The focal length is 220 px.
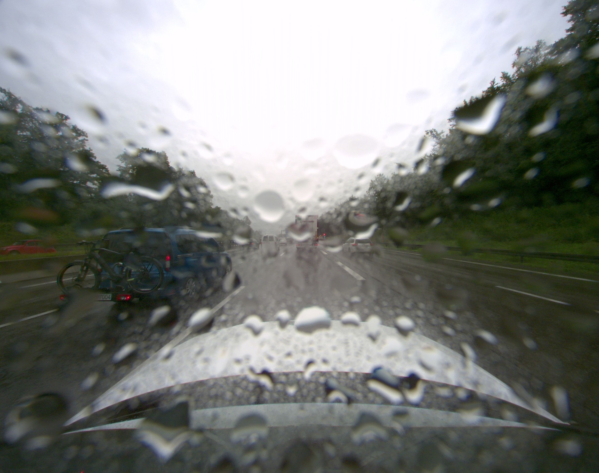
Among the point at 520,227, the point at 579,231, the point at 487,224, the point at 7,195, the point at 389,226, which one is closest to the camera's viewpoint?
the point at 579,231

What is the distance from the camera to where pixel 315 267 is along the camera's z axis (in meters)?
25.0

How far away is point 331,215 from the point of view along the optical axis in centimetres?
2492

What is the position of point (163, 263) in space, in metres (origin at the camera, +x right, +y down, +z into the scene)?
(-2.70, 0.54, 4.31)

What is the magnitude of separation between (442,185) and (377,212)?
67.4 ft

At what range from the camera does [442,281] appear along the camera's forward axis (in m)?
7.17

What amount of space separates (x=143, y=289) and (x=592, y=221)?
72.8ft

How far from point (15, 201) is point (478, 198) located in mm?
64547

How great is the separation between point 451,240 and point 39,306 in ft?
86.1

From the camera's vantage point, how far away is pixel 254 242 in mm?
30025

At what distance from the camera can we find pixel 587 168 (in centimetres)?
1502

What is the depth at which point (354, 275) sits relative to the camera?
877cm

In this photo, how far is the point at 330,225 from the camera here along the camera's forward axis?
24.9 meters

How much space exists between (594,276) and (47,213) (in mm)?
67329

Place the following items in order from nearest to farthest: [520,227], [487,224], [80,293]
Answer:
[80,293] < [520,227] < [487,224]

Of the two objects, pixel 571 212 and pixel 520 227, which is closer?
pixel 571 212

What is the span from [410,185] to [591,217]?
2617cm

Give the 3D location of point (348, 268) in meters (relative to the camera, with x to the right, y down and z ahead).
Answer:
(2.09, 1.56, 10.48)

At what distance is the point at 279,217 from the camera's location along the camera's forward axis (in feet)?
81.5

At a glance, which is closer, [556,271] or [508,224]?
[556,271]

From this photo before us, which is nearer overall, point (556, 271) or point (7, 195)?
point (556, 271)

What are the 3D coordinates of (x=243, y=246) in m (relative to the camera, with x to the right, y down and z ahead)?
(-7.99, 1.44, 29.81)

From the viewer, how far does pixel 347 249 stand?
727 inches
